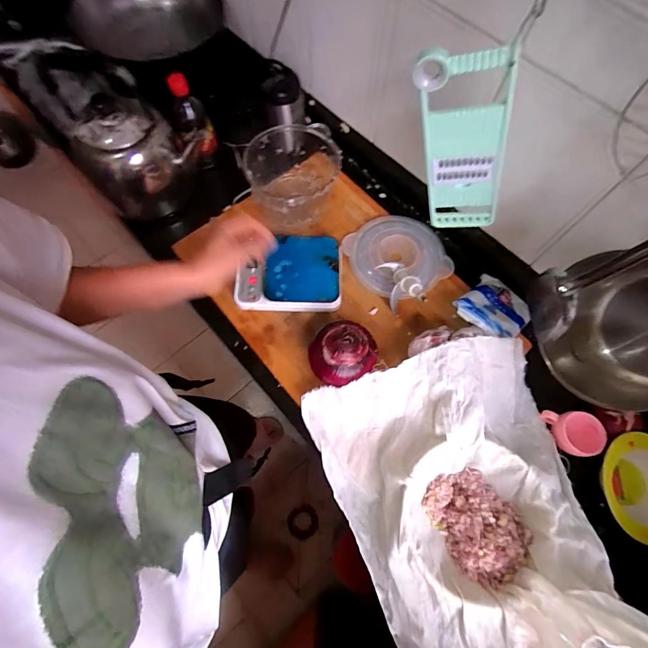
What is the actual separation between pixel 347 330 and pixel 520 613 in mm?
421

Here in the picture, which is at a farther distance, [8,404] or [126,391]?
[126,391]

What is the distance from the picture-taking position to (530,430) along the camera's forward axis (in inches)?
23.04

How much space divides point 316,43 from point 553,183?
74.9cm

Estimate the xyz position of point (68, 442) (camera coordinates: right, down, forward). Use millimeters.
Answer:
(-154, 71, 213)

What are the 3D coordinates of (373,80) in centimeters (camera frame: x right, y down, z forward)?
(13.6, -67.3, 97.9)

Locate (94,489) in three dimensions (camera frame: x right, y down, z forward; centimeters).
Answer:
(-14.2, 10.2, 21.9)

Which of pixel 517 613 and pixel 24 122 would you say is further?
pixel 24 122

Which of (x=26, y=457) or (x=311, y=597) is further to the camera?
(x=311, y=597)

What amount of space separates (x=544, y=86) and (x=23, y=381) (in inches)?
23.56

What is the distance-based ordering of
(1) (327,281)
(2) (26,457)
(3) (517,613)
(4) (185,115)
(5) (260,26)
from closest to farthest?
1. (2) (26,457)
2. (3) (517,613)
3. (1) (327,281)
4. (4) (185,115)
5. (5) (260,26)

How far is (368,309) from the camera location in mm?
663

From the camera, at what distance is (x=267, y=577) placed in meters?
1.198

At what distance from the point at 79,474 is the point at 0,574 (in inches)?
2.25

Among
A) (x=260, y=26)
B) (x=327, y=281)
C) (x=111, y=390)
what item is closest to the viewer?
(x=111, y=390)

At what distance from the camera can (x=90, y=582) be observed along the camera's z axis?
7.81 inches

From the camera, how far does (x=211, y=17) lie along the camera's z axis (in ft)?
2.622

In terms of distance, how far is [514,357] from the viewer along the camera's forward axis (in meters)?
0.601

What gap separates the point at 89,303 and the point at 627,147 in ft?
2.092

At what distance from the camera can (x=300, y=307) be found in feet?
2.120

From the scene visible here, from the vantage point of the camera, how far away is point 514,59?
0.347 metres

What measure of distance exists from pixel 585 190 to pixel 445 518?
52.3 centimetres

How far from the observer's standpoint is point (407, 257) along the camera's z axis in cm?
69.2
